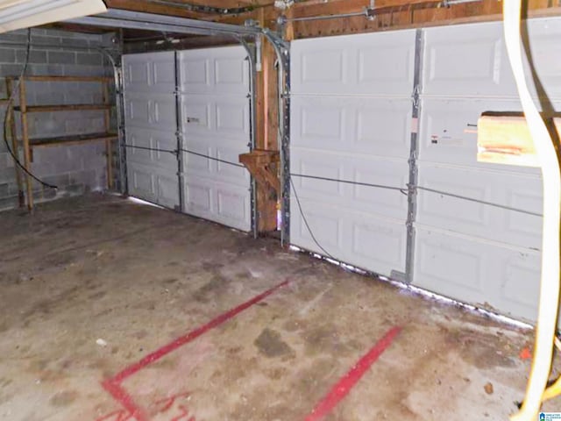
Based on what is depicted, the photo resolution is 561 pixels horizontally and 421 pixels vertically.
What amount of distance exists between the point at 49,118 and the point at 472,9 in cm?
569

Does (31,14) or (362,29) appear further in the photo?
(362,29)

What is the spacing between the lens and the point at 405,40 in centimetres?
364

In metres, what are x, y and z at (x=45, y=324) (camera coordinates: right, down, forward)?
(-1.66, 0.80, 3.41)

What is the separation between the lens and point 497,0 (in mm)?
3291

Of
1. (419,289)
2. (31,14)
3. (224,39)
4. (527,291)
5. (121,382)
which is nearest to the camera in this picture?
(31,14)

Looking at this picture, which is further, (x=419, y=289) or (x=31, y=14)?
(x=419, y=289)

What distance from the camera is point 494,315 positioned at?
140 inches

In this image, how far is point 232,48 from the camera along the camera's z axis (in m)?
5.11

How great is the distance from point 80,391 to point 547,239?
2677 mm

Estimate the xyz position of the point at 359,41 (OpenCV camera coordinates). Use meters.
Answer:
(0.65, -1.37, 3.93)

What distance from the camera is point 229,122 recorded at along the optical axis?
17.7ft

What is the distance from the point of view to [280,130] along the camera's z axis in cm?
477

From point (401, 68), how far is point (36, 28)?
5029mm

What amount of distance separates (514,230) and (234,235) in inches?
117

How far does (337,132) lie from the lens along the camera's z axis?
168 inches

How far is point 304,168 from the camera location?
4637 millimetres

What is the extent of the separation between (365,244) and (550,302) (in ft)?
11.9

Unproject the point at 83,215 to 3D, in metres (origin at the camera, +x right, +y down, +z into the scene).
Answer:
(-2.53, 0.06, 6.20)

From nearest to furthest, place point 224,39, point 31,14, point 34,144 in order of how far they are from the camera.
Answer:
point 31,14
point 224,39
point 34,144

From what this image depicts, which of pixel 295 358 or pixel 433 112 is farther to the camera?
pixel 433 112

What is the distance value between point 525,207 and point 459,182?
48cm

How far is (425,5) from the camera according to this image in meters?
3.62
